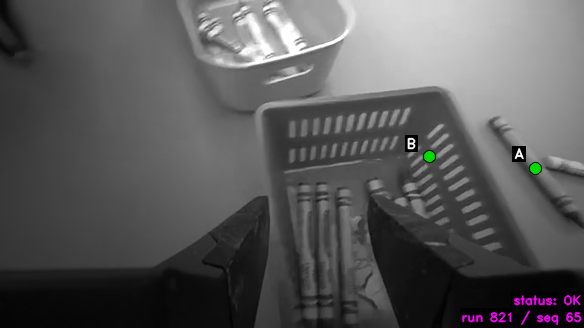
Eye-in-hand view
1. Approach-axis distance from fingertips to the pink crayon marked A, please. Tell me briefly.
About 9.4 centimeters.
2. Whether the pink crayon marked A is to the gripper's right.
yes
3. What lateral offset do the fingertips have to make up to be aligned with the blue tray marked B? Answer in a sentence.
I'd say 7.6 centimeters to the right.
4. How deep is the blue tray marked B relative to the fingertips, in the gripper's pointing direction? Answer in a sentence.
The blue tray marked B is 7.8 centimeters ahead.
